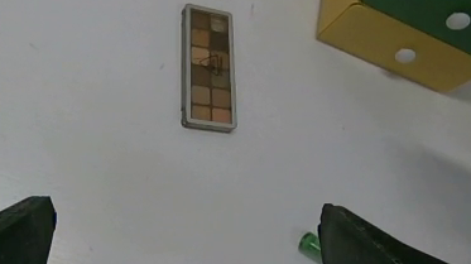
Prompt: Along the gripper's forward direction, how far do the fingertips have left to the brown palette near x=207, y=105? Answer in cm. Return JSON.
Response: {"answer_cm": 25.6}

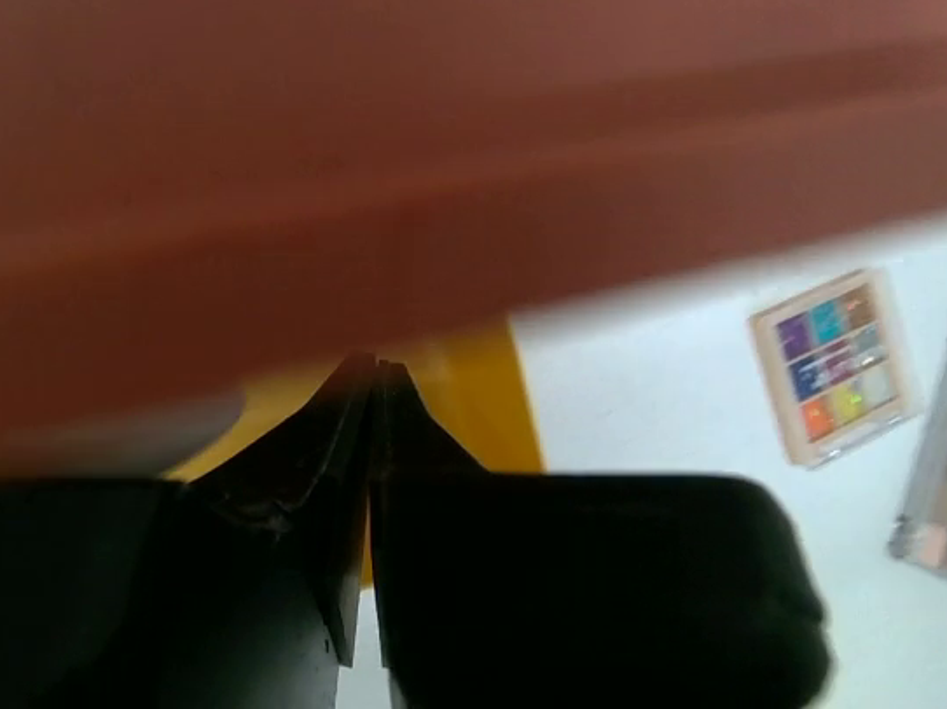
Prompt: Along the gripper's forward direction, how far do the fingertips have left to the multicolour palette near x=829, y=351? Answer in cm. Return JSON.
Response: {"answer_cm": 9.5}

